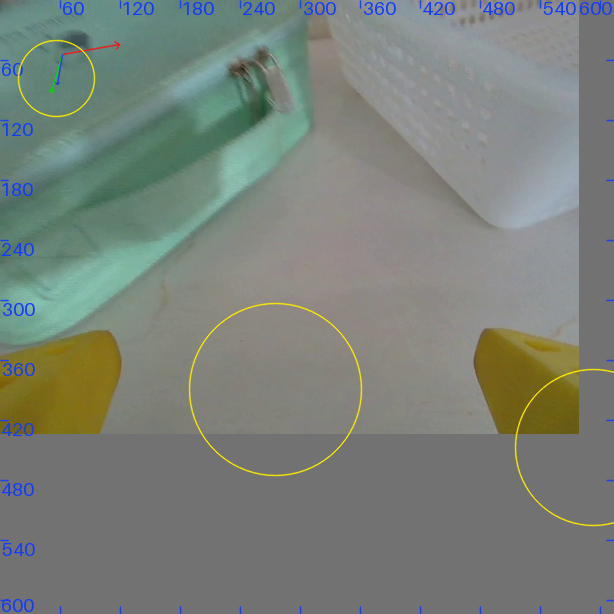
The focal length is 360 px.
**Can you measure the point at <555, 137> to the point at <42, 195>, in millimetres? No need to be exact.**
175

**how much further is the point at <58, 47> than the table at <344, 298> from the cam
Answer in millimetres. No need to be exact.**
30

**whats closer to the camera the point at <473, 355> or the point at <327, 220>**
point at <473, 355>

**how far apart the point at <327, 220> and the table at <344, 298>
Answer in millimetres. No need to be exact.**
51

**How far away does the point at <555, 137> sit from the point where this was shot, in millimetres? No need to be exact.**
109

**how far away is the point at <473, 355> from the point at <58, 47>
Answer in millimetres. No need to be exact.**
272

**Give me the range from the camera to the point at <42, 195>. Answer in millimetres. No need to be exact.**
130

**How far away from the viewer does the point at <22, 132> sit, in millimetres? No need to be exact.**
142

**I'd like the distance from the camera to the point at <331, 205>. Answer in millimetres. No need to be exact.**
218

